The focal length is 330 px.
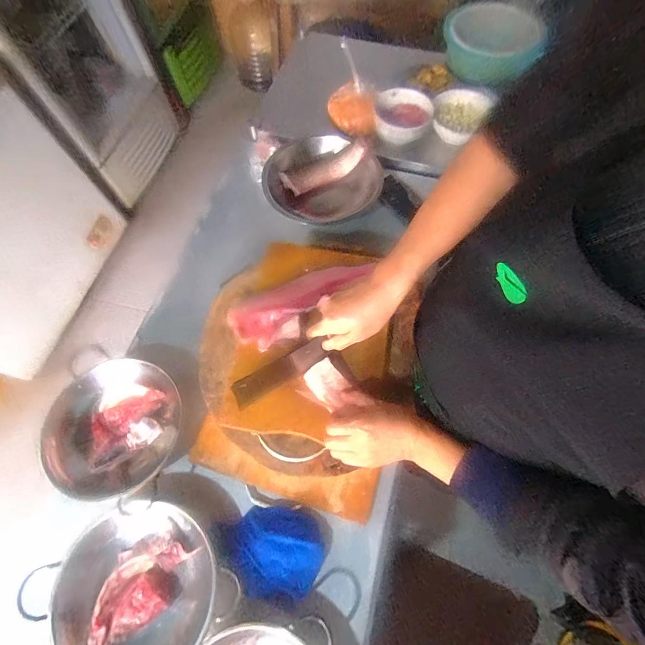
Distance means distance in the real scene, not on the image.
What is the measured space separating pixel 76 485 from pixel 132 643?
0.796 feet

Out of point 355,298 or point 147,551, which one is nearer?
point 355,298

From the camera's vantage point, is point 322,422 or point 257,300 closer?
point 322,422

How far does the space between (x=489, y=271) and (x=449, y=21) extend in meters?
0.92

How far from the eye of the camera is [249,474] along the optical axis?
1.937 feet

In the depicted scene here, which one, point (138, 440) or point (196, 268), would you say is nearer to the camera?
point (138, 440)

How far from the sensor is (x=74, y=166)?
122.7 cm

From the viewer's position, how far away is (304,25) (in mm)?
1533

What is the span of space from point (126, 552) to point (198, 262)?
567 mm

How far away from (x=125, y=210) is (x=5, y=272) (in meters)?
0.50

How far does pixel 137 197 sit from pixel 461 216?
5.046 feet

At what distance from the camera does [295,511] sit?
58.0 cm

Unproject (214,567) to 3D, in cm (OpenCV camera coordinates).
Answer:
(-17.2, 39.0, 52.9)

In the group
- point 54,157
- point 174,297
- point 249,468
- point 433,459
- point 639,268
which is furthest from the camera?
point 54,157

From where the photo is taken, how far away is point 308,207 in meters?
0.82

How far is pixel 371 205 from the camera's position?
82.4 centimetres

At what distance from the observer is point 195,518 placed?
1.839 ft

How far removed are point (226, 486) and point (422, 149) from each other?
84.7cm

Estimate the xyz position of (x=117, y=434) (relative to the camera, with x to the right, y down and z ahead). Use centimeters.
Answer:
(-36.5, 19.9, 59.2)

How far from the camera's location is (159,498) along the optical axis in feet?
1.88

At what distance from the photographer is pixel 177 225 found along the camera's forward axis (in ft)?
5.64

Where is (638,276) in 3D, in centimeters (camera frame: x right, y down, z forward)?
(31.3, -4.5, 33.0)

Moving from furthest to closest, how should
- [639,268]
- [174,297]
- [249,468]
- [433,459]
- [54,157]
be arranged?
[54,157] > [174,297] > [249,468] > [433,459] > [639,268]
